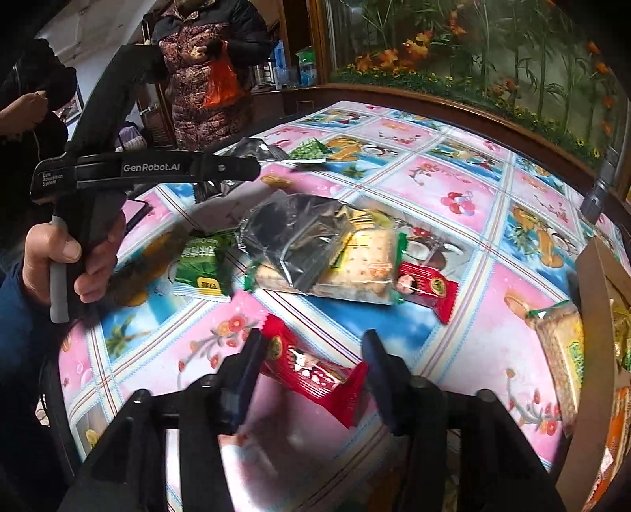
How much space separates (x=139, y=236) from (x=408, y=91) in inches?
51.18

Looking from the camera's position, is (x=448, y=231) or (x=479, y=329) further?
(x=448, y=231)

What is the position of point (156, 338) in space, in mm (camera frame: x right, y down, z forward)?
(-116, 50, 149)

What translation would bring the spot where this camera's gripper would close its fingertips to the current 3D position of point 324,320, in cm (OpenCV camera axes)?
(0.7, -0.6, 2.2)

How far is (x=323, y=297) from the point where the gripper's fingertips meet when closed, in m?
0.04

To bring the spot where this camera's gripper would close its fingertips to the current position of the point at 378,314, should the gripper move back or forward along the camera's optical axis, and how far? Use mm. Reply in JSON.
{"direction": "forward", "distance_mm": 21}

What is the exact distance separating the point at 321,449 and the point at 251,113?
106.2cm

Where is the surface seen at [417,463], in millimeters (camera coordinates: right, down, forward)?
(25, 46, 40)

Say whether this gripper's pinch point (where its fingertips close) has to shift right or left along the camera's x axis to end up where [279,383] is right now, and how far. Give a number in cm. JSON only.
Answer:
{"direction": "left", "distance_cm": 2.0}

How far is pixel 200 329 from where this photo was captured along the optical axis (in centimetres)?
15.4

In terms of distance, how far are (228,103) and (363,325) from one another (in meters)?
0.90

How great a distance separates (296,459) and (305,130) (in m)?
0.48

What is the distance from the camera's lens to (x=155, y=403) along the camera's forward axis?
63 millimetres

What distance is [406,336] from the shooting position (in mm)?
138

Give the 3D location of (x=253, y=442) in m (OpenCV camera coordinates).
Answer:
(-0.031, 0.092, 0.103)

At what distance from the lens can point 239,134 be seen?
43.5 centimetres

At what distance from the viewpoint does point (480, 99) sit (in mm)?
716

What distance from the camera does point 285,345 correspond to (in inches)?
4.47

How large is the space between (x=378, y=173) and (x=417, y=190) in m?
0.06

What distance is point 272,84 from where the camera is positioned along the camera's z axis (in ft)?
4.01

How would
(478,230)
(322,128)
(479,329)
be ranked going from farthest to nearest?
(322,128), (478,230), (479,329)

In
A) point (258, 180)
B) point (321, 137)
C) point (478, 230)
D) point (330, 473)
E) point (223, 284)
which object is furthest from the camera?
point (321, 137)

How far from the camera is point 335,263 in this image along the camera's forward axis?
0.14m

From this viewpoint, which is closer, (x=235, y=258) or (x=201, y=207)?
(x=235, y=258)

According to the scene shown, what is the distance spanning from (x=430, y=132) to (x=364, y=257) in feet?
1.35

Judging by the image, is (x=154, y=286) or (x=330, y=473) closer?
(x=330, y=473)

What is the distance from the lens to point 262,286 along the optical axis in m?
0.17
